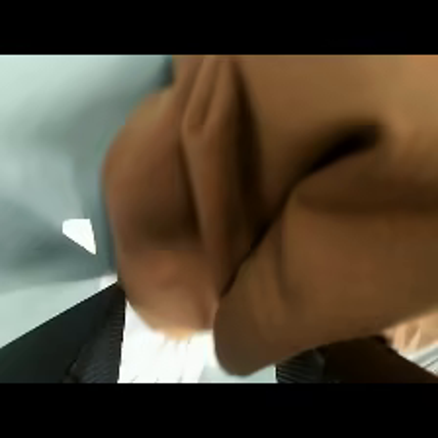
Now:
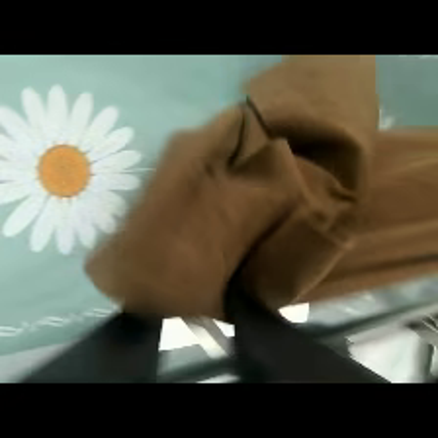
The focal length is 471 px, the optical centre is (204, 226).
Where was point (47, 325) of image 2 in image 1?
out of view
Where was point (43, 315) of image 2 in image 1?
out of view
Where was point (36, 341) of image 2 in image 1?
out of view
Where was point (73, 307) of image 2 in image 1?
out of view
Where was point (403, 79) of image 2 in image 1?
out of view
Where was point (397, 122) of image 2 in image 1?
out of view
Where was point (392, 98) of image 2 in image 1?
out of view
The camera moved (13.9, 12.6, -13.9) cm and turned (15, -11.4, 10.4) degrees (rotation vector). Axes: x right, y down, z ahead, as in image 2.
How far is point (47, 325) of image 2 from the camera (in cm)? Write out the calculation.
In image 1: out of view, so can't triangulate
Depth by eye: about 35.0 cm
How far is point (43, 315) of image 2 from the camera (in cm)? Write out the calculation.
In image 1: out of view, so can't triangulate
Depth by eye: about 34.8 cm
